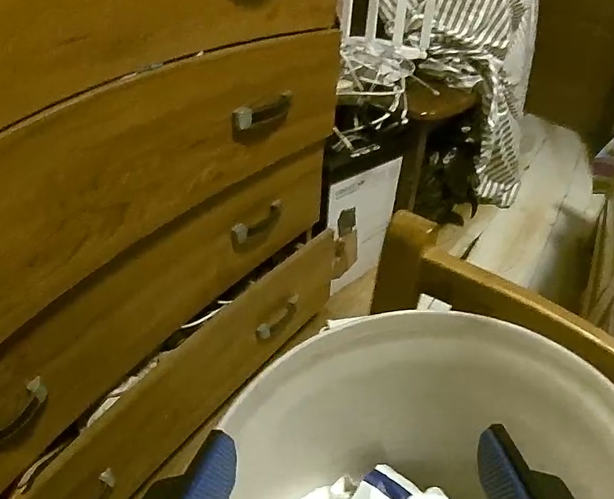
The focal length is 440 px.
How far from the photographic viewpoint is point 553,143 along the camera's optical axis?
197.0 cm

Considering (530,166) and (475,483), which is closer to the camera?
(475,483)

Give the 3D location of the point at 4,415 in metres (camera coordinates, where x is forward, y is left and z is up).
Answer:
(0.385, 0.352, -0.164)

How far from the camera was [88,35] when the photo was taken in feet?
1.10

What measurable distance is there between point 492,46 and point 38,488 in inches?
53.33

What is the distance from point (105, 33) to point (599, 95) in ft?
8.31

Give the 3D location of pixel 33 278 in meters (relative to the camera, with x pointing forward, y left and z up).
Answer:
(0.375, 0.273, -0.015)

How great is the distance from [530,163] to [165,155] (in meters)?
1.69

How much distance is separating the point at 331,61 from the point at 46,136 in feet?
1.43

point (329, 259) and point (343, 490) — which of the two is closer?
point (343, 490)

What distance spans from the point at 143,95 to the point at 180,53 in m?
0.07

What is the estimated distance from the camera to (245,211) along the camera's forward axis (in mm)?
648

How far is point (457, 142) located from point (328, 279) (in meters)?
0.50

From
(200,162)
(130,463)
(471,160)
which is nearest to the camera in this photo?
(200,162)

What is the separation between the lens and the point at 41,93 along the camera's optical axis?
1.057 feet

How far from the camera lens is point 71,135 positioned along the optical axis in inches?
14.25

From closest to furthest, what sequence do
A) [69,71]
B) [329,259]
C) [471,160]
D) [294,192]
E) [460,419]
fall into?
[460,419] < [69,71] < [294,192] < [329,259] < [471,160]

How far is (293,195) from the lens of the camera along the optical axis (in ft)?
2.40

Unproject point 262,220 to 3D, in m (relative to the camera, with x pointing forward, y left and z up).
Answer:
(0.683, 0.069, 0.045)

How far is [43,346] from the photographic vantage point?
416 millimetres

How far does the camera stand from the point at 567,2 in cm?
182.6

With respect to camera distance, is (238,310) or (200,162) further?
(238,310)

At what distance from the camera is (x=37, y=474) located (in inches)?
17.48
